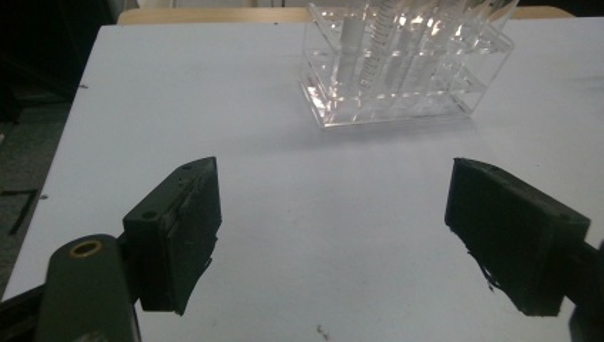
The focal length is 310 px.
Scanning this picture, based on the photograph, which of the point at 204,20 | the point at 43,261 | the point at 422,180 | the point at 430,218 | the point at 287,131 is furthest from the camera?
the point at 204,20

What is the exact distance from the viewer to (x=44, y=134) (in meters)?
1.079

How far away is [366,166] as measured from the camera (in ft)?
0.792

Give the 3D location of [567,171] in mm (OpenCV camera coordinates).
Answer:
(227, 1, 262)

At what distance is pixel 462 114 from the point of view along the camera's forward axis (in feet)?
0.985

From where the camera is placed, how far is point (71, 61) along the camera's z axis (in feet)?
3.633

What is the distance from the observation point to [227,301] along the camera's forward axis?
0.163 metres

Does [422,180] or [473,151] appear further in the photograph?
[473,151]

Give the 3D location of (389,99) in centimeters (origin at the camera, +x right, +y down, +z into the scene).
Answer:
(7.6, -6.2, 26.6)

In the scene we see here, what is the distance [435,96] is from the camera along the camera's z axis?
0.275 meters

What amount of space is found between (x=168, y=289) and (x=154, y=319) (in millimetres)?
108

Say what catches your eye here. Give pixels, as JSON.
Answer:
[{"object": "clear rack", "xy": [406, 64]}]

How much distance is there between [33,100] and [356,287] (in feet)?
4.718

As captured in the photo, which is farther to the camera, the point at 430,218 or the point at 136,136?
the point at 136,136

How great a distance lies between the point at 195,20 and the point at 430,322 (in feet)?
1.461

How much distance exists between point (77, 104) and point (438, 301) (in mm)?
305

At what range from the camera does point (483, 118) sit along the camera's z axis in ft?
0.989

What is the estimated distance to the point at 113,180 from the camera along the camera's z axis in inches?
8.18
